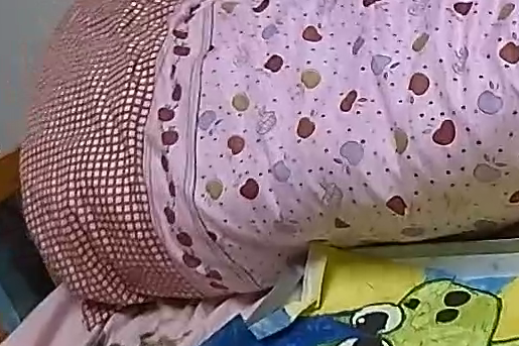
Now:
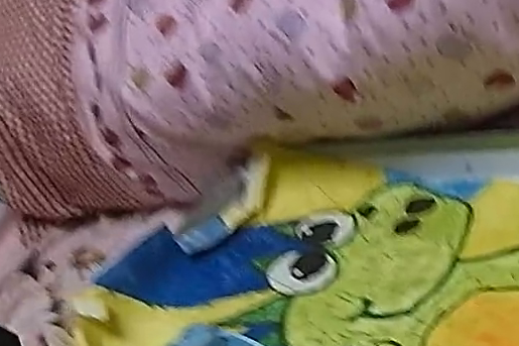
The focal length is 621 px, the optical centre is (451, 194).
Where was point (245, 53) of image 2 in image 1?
[311, 174]
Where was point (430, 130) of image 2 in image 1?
[463, 236]
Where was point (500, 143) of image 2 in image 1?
out of view
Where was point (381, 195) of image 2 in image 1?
[423, 290]
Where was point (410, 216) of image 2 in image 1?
[449, 307]
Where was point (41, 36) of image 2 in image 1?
[113, 144]
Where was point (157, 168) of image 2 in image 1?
[224, 266]
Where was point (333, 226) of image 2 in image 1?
[383, 316]
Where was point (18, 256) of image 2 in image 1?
[85, 337]
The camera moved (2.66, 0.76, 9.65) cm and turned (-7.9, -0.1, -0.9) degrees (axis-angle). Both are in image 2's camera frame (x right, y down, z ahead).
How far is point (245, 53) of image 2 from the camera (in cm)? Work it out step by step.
In image 1: (311, 174)
Lens distortion: too large to triangulate
Depth by eye: about 39.5 cm
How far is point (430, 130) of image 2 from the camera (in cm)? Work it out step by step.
In image 1: (463, 236)
Lens distortion: small
Corrected for the turn = (463, 236) rotated by (7.9, 0.1, 0.9) degrees = (464, 150)
Shift in x = 464 - 430 = 34 px
Pixels from centre = 464 - 451 = 13 px
Depth = (focal length * move right - pixels from centre * move ahead) / shift = (621 * 2.66 - 13 * 9.65) / 34 = (1651.86 - 125.45) / 34 = 1526.41 / 34 = 44.9 cm
